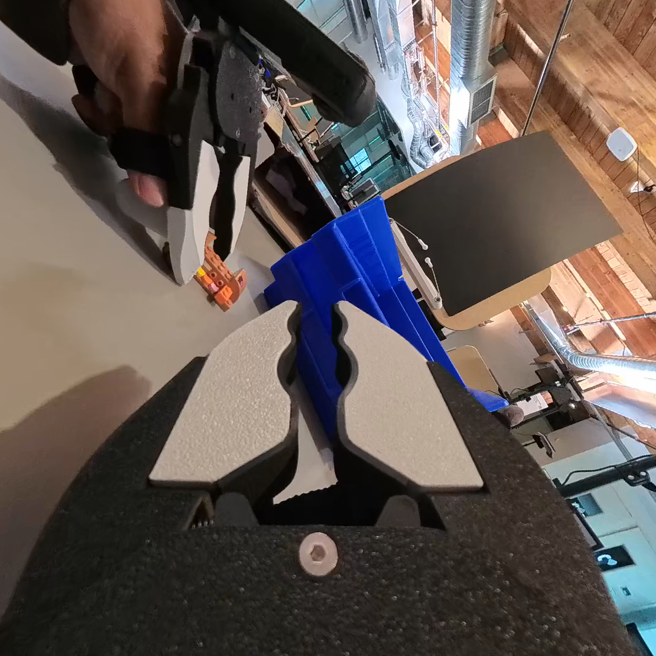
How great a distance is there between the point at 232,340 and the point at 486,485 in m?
0.076

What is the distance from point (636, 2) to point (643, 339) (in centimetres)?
392.3

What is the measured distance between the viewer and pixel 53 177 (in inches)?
7.02

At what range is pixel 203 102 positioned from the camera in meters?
0.177

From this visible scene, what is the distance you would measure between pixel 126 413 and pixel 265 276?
25.0 centimetres

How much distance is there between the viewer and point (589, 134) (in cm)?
384.5

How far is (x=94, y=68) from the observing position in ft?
0.575

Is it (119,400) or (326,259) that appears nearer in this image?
(119,400)

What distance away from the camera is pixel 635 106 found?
2847mm

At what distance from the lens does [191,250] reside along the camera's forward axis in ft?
0.698

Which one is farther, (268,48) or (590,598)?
(268,48)

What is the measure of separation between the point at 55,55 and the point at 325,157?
4307 millimetres

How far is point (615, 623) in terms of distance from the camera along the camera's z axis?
4.9cm

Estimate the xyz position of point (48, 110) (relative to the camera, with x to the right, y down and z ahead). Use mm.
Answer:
(-178, -138, 202)

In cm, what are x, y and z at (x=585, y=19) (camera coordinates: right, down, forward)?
(231.4, -278.2, 300.8)

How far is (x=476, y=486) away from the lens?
0.213 ft

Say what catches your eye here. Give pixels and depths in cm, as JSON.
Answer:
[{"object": "black-topped table", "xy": [494, 215], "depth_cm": 68.6}, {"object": "model", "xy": [221, 286], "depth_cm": 26.1}]
